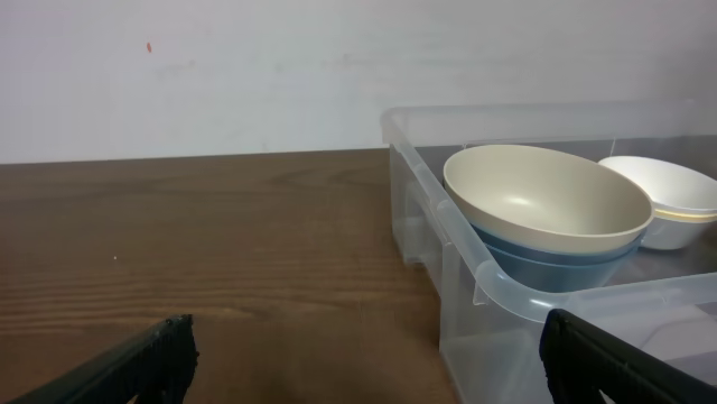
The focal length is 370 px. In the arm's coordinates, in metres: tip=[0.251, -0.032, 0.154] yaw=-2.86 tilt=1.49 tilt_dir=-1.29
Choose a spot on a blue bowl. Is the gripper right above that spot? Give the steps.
Blue bowl: at (553, 278)
Going straight down, the gripper lands: below the image
Gap right in the image ≈ 0.146 m
Gap up in the image ≈ 0.137 m
Image right, in the arm's axes = (cos(yaw), sin(yaw)) = (cos(-2.86), sin(-2.86)) = (-0.961, -0.278)
Image up, in the arm's axes = (-sin(yaw), cos(yaw)) = (0.278, -0.961)
Move = gap right × image right + gap up × image up = 0.146 × (-0.961, -0.278) + 0.137 × (0.278, -0.961) = (-0.102, -0.172) m
Target = tip + move = (0.251, -0.032) + (-0.102, -0.172) = (0.149, -0.204) m
Distance to move = √((-0.102)² + (-0.172)²) = 0.200 m
Lined up (within 0.02 m)? 0.200 ≥ 0.02, so no
